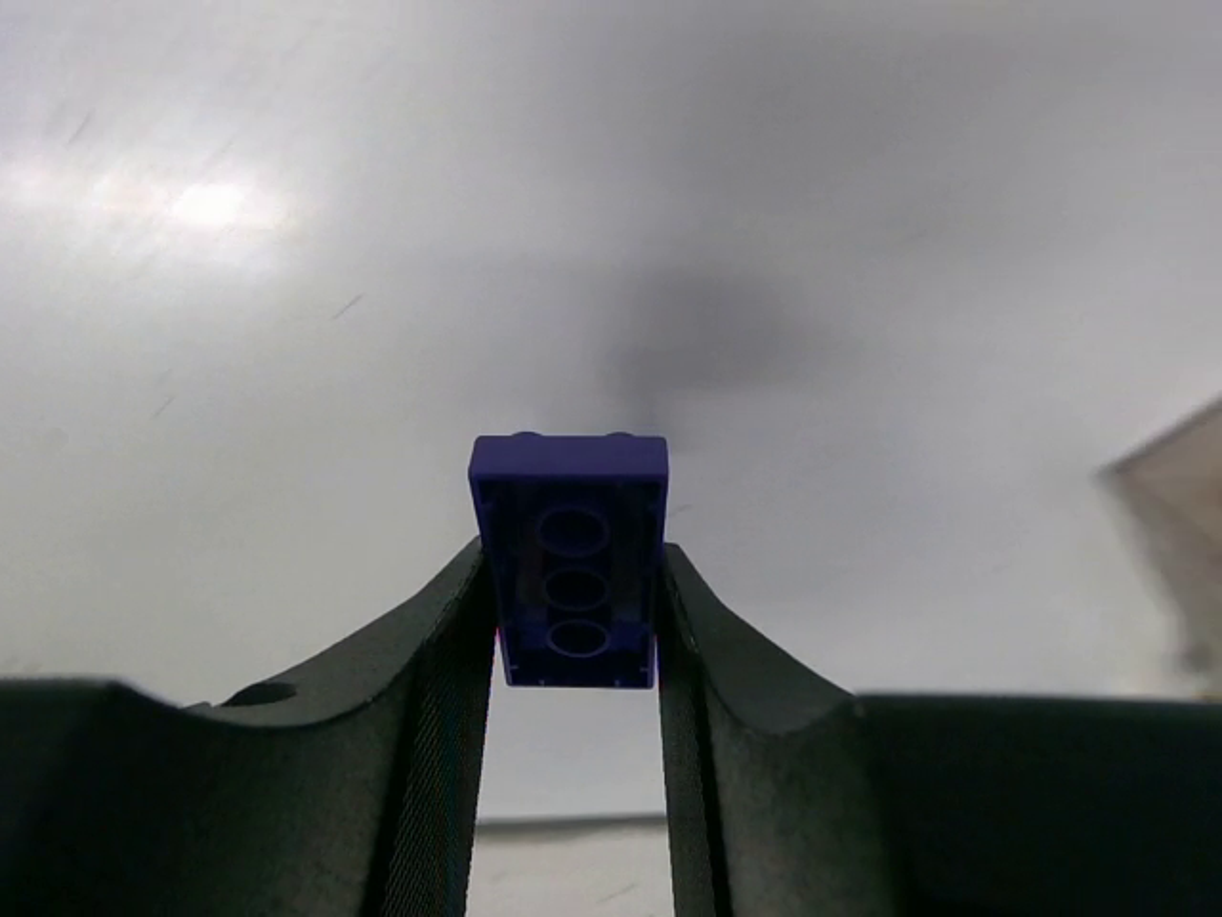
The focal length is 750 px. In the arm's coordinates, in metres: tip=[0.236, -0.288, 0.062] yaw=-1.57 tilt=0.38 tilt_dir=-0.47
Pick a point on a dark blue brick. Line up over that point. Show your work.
Dark blue brick: at (569, 554)
Where the gripper would land: (578, 552)
Gap right in the picture ≈ -0.003 m
Gap up in the picture ≈ 0.016 m
Picture right, in the arm's axes = (cos(yaw), sin(yaw)) = (cos(-1.57), sin(-1.57)) = (0.001, -1.000)
Picture up, in the arm's axes = (-sin(yaw), cos(yaw)) = (1.000, 0.001)
Move = gap right × picture right + gap up × picture up = -0.003 × (0.001, -1.000) + 0.016 × (1.000, 0.001) = (0.016, 0.003) m
Target = tip + move = (0.236, -0.288) + (0.016, 0.003) = (0.252, -0.285) m
Length of the move = √(0.016² + 0.003²) = 0.016 m
Lined up before the move (within 0.02 m)? 0.016 < 0.02, so yes
